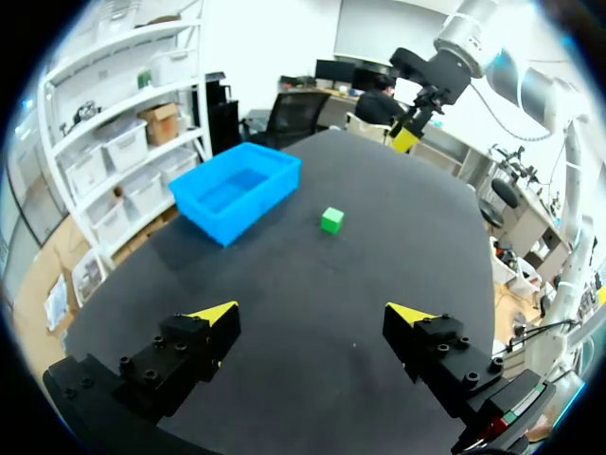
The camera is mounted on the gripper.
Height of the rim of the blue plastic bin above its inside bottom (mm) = 68
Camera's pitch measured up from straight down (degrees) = 45
